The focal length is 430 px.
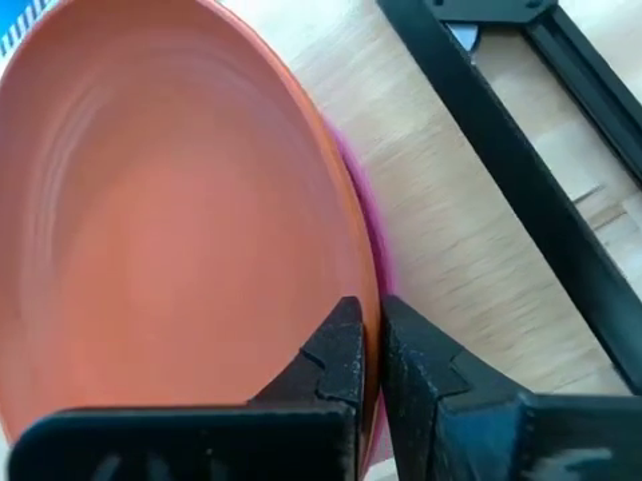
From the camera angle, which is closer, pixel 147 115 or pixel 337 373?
pixel 337 373

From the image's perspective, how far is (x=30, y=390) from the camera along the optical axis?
0.176 m

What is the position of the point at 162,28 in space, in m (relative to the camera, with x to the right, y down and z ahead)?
(-0.051, -0.069, 0.141)

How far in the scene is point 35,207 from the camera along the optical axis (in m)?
0.186

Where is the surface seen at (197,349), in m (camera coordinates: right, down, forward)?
(-0.044, 0.039, 0.154)

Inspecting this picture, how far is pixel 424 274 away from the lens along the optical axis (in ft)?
0.480

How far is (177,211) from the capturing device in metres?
0.159

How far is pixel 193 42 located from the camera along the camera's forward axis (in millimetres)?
137

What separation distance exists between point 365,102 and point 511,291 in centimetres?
8.4

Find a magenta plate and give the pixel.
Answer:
(364, 201)

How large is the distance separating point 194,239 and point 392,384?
0.097 meters

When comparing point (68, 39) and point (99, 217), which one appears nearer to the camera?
point (68, 39)

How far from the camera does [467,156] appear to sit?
143 mm

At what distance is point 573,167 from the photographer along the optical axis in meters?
0.260

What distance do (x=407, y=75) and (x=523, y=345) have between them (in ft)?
0.326

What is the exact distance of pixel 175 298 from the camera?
16.0cm

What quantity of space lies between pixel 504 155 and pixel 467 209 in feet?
0.116
